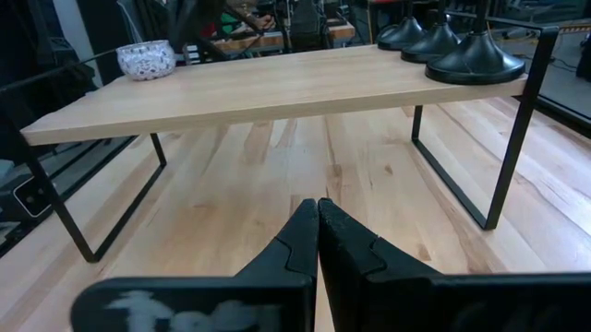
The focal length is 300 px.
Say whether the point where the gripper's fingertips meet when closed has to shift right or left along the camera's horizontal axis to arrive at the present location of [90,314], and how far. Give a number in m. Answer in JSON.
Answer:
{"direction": "left", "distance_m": 0.034}

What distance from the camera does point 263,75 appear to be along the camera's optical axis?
12.08 inches

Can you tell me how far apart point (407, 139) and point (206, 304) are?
46.6 cm

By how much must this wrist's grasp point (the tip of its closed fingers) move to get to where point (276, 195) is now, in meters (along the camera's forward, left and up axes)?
(0.268, 0.032, -0.018)

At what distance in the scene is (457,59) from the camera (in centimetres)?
22.3

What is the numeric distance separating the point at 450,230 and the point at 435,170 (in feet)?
0.35

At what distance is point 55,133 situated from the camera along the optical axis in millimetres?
235

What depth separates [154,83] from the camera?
33.1cm

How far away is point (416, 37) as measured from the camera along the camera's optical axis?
0.32 meters

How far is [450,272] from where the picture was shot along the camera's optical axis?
0.833 feet

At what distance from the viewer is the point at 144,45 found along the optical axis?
34.3 cm

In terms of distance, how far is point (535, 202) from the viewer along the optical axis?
1.030 ft

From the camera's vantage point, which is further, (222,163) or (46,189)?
(222,163)

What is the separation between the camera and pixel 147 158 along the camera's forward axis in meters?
0.51

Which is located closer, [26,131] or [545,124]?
[26,131]

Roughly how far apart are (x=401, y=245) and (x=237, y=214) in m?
0.18

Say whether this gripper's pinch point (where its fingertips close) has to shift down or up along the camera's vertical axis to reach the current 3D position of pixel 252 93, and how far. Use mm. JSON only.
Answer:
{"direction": "up", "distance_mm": 80}

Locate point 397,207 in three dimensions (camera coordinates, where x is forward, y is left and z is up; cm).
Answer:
(33.3, -11.4, -4.6)

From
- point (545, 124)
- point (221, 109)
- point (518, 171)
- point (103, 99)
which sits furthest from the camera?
point (545, 124)

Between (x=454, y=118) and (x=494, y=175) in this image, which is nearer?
(x=494, y=175)

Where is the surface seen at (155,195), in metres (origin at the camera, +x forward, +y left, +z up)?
(0.404, 0.186, -0.041)

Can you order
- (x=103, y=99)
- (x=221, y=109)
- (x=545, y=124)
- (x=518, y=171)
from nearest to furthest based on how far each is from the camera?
(x=221, y=109) < (x=103, y=99) < (x=518, y=171) < (x=545, y=124)

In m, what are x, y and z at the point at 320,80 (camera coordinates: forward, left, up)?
(0.268, -0.024, 0.076)

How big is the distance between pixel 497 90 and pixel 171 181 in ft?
1.30

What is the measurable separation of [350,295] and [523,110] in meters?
0.24

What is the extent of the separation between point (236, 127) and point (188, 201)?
0.735 ft

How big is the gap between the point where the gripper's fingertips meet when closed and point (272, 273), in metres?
0.05
